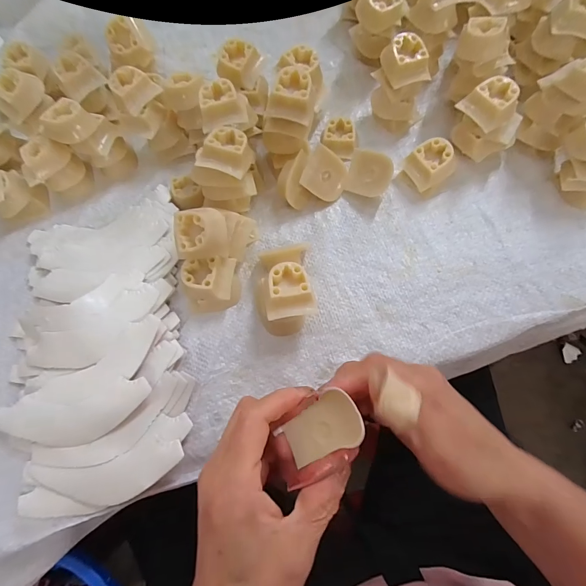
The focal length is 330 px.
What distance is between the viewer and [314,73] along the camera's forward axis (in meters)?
0.312

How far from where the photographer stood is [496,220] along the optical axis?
0.308 meters

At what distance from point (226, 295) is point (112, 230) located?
0.449ft

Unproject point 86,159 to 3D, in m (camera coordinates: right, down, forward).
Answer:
(-0.207, -0.133, 0.331)

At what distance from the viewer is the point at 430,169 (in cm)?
29.7

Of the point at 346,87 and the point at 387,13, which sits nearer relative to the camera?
the point at 387,13

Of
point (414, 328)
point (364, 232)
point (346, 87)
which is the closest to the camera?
point (414, 328)

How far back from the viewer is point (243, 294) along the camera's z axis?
0.297m

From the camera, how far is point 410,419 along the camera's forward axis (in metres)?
0.163

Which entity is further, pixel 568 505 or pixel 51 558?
pixel 51 558

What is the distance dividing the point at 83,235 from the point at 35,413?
0.159m

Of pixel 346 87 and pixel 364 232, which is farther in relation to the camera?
pixel 346 87

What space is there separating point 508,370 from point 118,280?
1.042 meters

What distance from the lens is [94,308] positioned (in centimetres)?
26.8

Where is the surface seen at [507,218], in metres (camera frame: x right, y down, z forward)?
(0.200, -0.069, 0.307)

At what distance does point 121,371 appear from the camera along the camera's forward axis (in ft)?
0.837

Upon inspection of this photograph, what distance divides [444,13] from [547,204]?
0.209 m

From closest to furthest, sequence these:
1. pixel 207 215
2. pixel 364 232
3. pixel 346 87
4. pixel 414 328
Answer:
pixel 207 215
pixel 414 328
pixel 364 232
pixel 346 87

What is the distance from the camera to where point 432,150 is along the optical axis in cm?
30.6

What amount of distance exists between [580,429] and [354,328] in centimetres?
100.7

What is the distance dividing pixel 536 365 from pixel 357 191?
936 mm

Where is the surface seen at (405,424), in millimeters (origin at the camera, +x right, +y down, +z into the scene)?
(56, 65, 164)

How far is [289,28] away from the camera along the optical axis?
404mm
